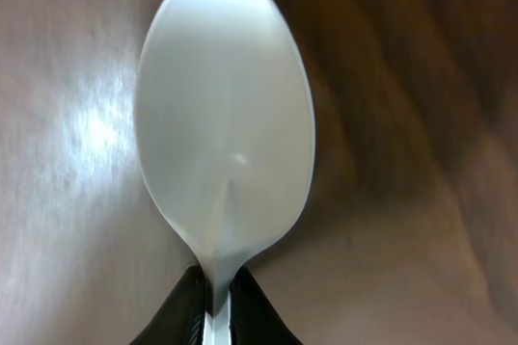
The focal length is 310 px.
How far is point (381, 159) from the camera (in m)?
0.079
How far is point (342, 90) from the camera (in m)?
0.070
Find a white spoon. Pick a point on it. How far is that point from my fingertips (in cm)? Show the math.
Where the fingertips would meet: at (210, 282), depth ≈ 9.5 cm
White spoon: at (225, 114), depth ≈ 7.0 cm
Ahead = object depth - fingertip depth = 7.0 - 9.5 = -2.5 cm
Right of the fingertips ≈ 0.4 cm
Down from the fingertips ≈ -4.6 cm
Straight-line distance = √(ahead² + right² + down²) = √((-2.5)² + 0.4² + (-4.6)²) = 5.3 cm
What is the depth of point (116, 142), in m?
0.077
